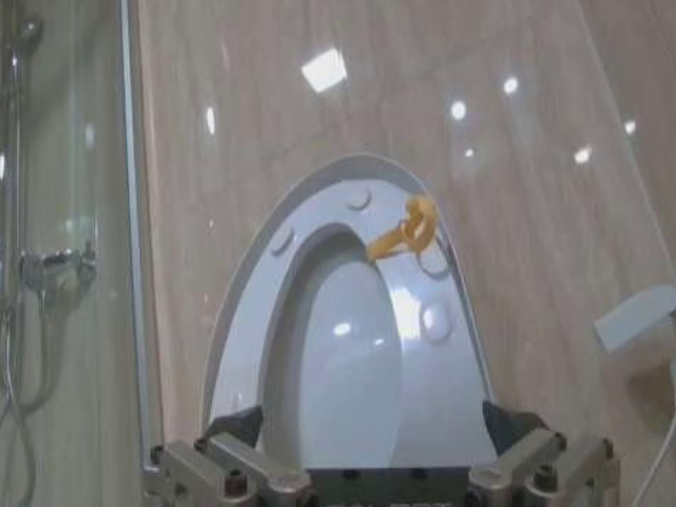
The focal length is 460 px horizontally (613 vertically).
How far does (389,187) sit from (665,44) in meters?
0.353

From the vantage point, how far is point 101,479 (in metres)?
0.992

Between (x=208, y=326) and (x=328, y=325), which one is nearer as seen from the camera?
(x=328, y=325)

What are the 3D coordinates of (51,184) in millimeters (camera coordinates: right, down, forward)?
(-793, -142, 1326)

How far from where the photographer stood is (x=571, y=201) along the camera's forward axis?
30.01 inches

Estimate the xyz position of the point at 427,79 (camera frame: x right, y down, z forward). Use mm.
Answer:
(190, -272, 972)

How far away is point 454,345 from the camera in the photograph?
48.2 cm

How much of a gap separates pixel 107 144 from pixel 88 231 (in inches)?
7.12

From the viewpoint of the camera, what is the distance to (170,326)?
109.3cm

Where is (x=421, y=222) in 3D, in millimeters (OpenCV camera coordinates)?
(106, -28, 576)

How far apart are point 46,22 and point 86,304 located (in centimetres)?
76.9

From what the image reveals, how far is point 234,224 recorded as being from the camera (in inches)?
43.04

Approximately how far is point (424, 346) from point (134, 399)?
30.23 inches

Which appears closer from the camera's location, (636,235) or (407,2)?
(636,235)

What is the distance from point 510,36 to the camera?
90.6 centimetres

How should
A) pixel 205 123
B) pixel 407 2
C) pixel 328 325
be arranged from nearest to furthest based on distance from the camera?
pixel 328 325, pixel 407 2, pixel 205 123

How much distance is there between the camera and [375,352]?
1.983ft

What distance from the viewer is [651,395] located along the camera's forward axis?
2.062ft

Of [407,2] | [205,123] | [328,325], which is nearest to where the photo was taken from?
[328,325]

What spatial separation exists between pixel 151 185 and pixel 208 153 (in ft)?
0.579

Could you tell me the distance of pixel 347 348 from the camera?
24.89 inches

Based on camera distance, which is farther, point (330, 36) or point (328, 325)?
point (330, 36)

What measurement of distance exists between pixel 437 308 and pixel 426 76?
0.566 metres
